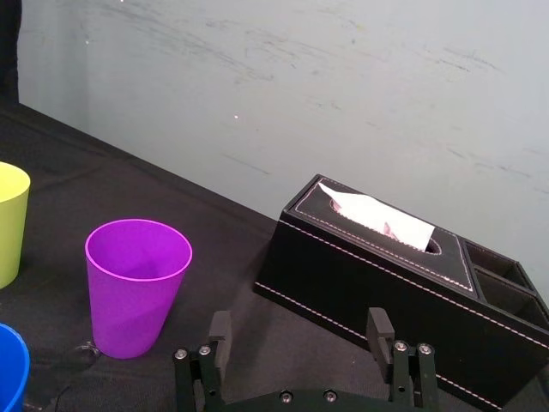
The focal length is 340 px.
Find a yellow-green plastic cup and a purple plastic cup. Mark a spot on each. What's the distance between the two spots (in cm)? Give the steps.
Yellow-green plastic cup: pixel (14, 179), depth: about 24.4 cm
Purple plastic cup: pixel (138, 257), depth: about 24.9 cm
Offset across the image: about 10.6 cm
Depth offset = 24.9 - 24.4 = 0.5 cm
Distance = sqrt(offset across the image^2 + depth offset^2) = sqrt(10.6^2 + 0.5^2) = 10.6 cm
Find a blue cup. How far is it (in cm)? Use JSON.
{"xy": [14, 352], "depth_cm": 14.0}
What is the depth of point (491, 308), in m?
0.261
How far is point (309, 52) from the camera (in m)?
0.618
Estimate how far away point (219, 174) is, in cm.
77.3
